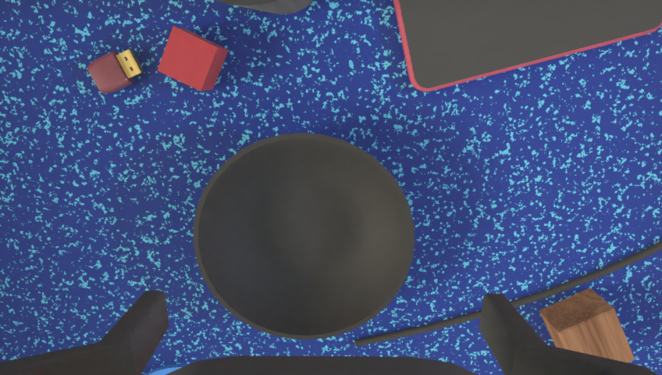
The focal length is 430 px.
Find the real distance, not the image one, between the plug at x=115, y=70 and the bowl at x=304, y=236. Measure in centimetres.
approx 15.0 cm
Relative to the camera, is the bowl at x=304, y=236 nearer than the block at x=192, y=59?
no
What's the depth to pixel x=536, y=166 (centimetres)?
Roughly 27.1 cm.
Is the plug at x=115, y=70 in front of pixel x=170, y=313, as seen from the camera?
yes
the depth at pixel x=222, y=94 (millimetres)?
It's roughly 259 mm from the lens.
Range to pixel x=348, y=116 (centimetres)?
The camera is 26.3 cm from pixel x=348, y=116.
